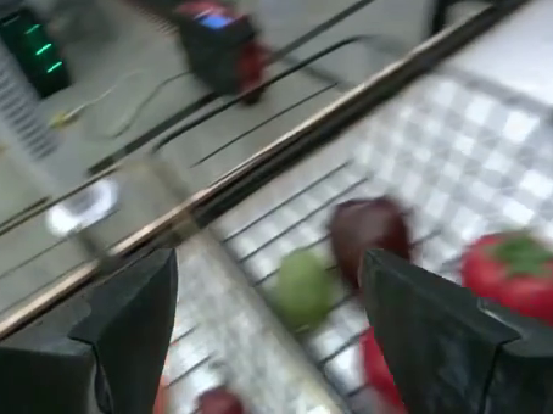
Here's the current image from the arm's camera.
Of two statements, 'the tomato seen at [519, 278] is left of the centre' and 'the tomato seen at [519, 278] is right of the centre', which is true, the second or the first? the second
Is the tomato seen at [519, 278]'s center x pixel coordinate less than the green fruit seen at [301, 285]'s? no
